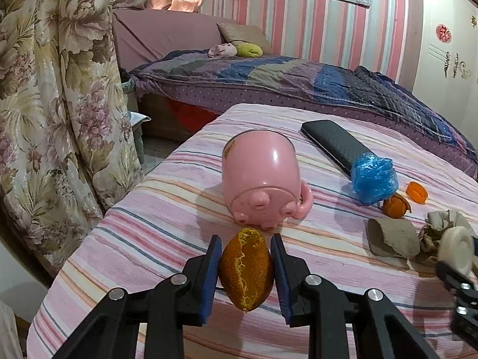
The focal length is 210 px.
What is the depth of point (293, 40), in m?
2.146
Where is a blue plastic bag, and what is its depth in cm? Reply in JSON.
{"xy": [375, 183], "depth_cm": 19.5}
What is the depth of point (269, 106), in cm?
44.0
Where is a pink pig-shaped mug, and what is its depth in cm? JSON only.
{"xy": [264, 190], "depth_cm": 16.2}
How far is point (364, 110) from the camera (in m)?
0.711
